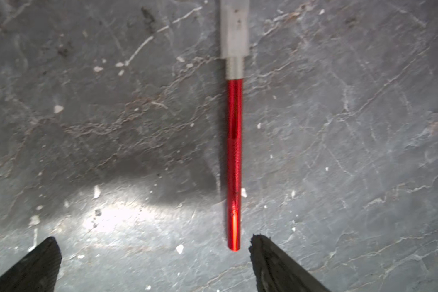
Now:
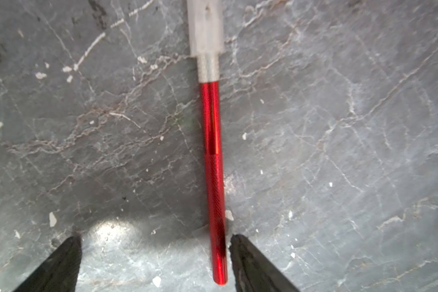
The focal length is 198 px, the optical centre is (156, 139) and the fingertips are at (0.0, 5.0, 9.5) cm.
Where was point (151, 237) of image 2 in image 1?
[177, 209]
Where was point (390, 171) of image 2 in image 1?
[375, 159]
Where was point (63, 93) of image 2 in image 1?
[115, 84]
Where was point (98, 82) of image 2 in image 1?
[144, 76]
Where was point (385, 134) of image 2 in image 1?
[371, 128]
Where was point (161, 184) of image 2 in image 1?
[189, 164]
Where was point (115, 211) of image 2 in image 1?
[149, 185]
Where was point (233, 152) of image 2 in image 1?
[249, 139]
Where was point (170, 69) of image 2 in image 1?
[202, 67]
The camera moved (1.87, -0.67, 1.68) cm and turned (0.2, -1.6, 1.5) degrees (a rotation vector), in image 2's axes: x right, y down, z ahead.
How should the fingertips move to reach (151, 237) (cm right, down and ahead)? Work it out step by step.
Match in image 1: (177, 209)
Lens distortion: small
Corrected for the turn = (177, 209) rotated by (-0.2, 1.6, -1.5) degrees = (184, 209)
Shift in x = 184 - 151 = 33 px
Pixels from centre = 184 - 156 = 28 px
Depth = (focal length * move right - pixels from centre * move ahead) / shift = (198 * 1.87 - 28 * 1.68) / 33 = (370.26 - 47.04) / 33 = 323.22 / 33 = 9.8 cm
Right of the camera ≈ -0.3 cm
Down from the camera ≈ 4.5 cm
Offset = (right, down, depth) - fingertips = (-0.3, 4.5, 9.8) - (0.0, 5.0, 9.5) = (-0.3, -0.5, 0.3) cm
If I closed now, would that point be between the fingertips? yes
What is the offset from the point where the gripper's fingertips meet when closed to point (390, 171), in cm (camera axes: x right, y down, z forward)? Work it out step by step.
Match in image 1: (375, 159)
Lens distortion: small
Corrected for the turn = (375, 159) rotated by (-0.2, 1.6, -1.5) degrees = (388, 154)
Shift in y = 154 - 171 = -17 px
Pixels from centre = 154 - 139 = 15 px
Depth = (focal length * move down - pixels from centre * move ahead) / shift = (198 * (-0.67) - 15 * 1.68) / (-17) = (-132.66 - 25.2) / (-17) = -157.86 / (-17) = 9.3 cm
Right of the camera = (x - centre x) * depth / focal length = (390 - 156) * 9.3 / 198 = 11.0 cm
Down from the camera = (y - centre y) * depth / focal length = (171 - 139) * 9.3 / 198 = 1.5 cm
Offset = (right, down, depth) - fingertips = (11.0, 1.5, 9.3) - (0.0, 5.0, 9.5) = (11.0, -3.5, -0.2) cm
If I closed now, would that point be between the fingertips? no
